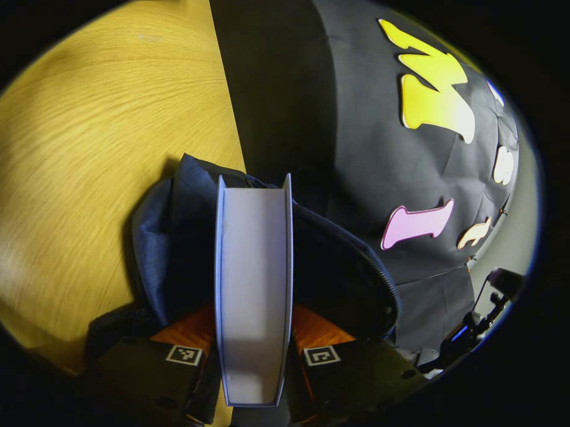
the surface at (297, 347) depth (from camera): 7.1 cm
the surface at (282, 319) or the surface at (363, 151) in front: the surface at (282, 319)
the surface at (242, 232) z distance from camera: 9.9 cm
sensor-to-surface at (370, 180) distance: 37.2 cm
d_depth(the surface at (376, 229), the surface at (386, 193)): 7.9 cm
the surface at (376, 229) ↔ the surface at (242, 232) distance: 46.8 cm
